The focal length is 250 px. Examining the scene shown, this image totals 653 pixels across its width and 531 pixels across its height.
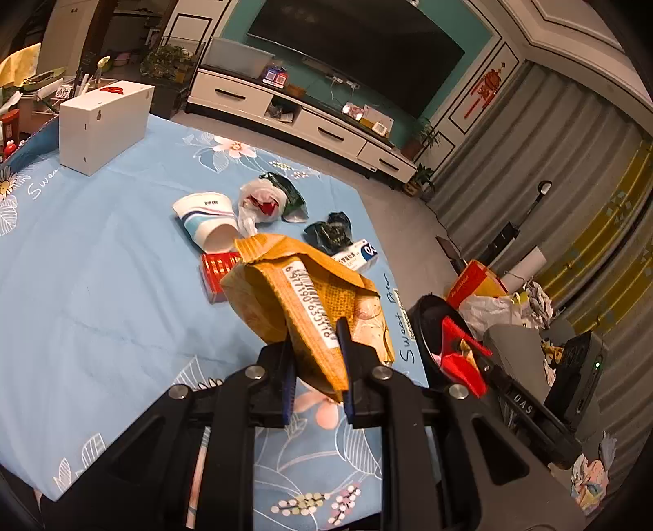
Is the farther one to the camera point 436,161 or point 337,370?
point 436,161

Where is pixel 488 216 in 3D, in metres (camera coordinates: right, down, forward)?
(1.639, -0.444, 1.950)

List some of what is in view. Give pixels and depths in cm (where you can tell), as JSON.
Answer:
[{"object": "red packet", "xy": [216, 272]}, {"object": "bin", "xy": [425, 335]}, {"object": "yellow snack bag", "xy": [302, 294], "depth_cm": 9.6}, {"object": "white plastic bag", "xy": [261, 200], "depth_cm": 35.3}, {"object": "large white box", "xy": [104, 125]}, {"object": "paper cup", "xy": [206, 221], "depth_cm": 28.2}]

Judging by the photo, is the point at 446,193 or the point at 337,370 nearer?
the point at 337,370

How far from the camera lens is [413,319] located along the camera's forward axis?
16.63 inches

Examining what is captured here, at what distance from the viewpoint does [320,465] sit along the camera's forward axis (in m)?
0.197

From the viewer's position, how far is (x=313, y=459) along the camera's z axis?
199 mm

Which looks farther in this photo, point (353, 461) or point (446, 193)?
point (446, 193)

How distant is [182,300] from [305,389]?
16.8 centimetres

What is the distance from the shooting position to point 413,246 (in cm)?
170.2

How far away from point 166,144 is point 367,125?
6.499 feet

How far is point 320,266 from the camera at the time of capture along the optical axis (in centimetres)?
11.6

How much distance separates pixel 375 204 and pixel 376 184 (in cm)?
42.2

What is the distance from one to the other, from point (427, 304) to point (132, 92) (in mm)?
720

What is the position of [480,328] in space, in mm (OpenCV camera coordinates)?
(779, 309, 977)

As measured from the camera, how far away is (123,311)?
0.656 feet

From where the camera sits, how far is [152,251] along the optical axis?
262 millimetres

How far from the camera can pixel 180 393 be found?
6.1cm
